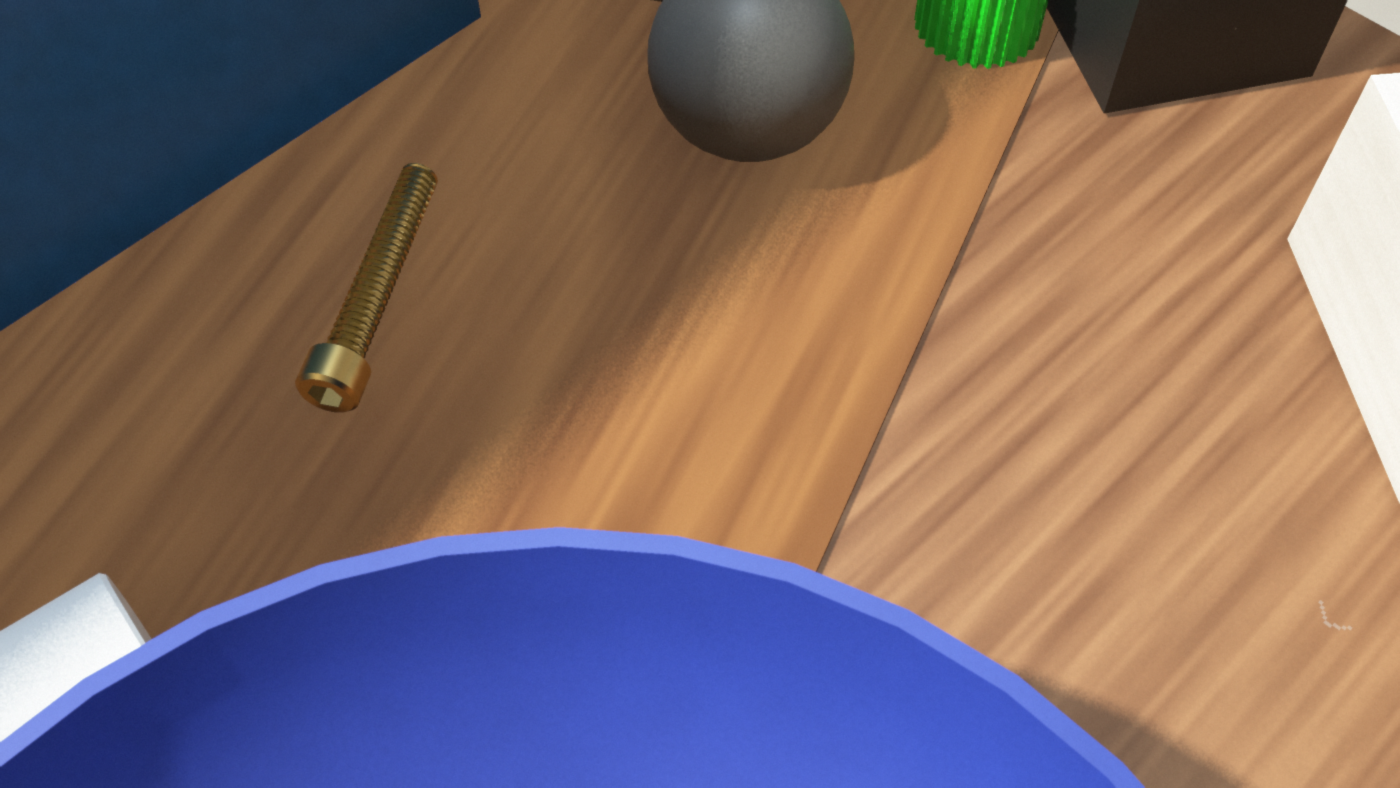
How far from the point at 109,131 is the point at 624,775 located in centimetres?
16.1

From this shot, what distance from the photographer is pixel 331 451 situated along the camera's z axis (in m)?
0.275

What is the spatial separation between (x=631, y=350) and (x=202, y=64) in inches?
4.01

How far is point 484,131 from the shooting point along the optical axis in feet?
1.053

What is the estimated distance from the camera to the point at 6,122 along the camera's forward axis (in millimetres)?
263

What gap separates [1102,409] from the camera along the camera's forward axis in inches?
11.08

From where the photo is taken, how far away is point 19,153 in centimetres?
26.9

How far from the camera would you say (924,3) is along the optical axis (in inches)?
12.93

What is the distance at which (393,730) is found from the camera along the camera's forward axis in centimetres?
21.6

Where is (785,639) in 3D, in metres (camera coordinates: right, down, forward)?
(0.012, 0.035, 0.209)

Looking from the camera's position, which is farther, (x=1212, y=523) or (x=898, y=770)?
(x=1212, y=523)

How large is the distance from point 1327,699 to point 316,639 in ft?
0.548

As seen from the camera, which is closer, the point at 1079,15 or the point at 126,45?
the point at 126,45

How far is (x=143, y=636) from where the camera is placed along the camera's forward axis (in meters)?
0.233

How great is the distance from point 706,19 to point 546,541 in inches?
4.87

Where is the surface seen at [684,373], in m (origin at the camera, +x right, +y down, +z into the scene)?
(-0.003, -0.004, 0.285)

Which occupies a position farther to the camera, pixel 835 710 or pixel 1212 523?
pixel 1212 523
